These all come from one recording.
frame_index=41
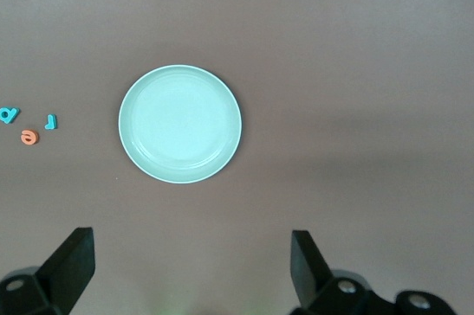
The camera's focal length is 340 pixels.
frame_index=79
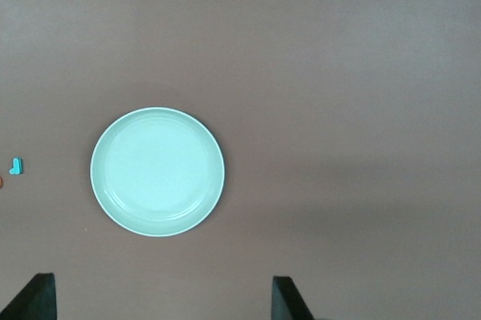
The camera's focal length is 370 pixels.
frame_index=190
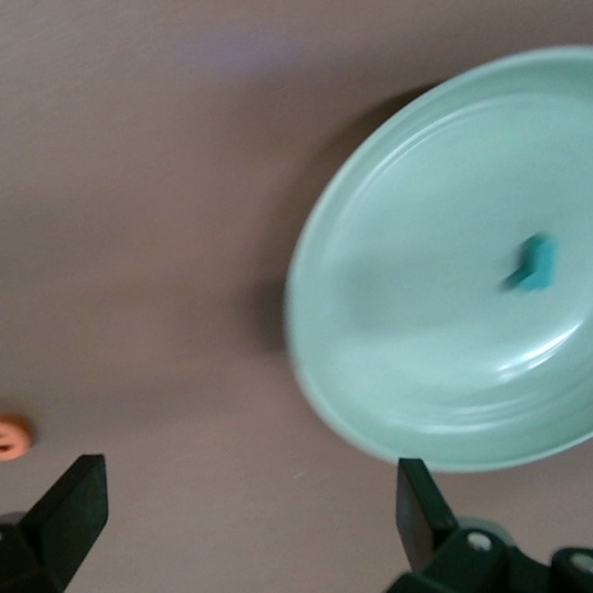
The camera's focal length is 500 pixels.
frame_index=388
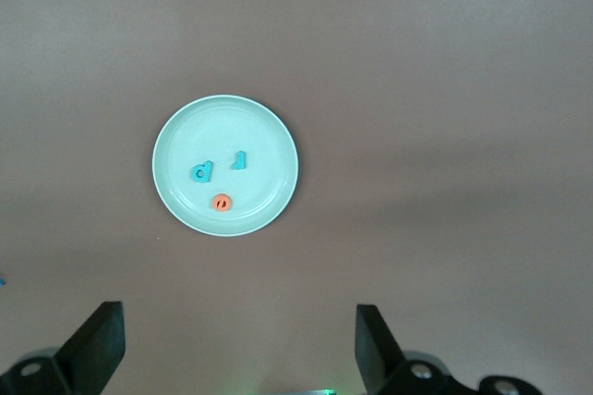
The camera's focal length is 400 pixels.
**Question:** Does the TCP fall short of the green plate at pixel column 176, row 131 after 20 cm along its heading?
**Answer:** Yes

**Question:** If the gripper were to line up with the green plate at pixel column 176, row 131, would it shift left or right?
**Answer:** left

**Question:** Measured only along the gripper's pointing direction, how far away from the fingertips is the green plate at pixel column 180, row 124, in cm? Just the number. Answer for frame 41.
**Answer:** 40.4

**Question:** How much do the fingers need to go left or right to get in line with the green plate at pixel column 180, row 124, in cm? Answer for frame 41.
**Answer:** left by 4.8

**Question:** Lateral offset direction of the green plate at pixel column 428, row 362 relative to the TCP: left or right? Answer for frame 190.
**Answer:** right

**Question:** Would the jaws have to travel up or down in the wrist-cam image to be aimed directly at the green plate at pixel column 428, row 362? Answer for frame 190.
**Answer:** up

